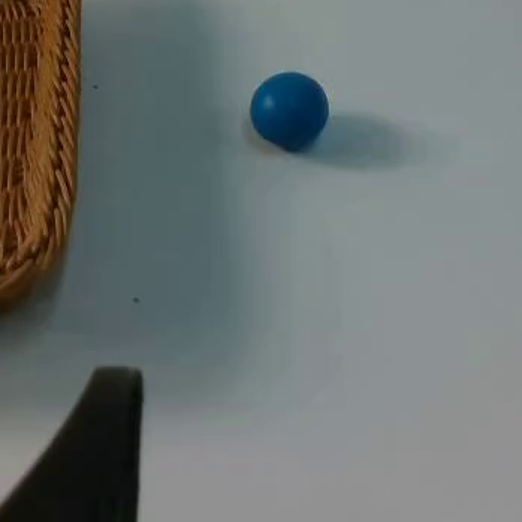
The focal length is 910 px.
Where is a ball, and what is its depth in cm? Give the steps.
Position in the image: (287, 111)
Edges: (255, 92), (323, 127)
Size in pixels = √((323 - 255)² + (127 - 92)²) = 76 px
True size ≈ 4.2 cm
Distance from the camera = focal length · true size / size in pixels = 910 · 4.2 / 76 = 50.3 cm
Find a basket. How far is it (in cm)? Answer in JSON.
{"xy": [62, 90], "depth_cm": 46.6}
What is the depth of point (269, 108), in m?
0.499
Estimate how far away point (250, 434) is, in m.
0.410
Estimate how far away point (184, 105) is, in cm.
54.8
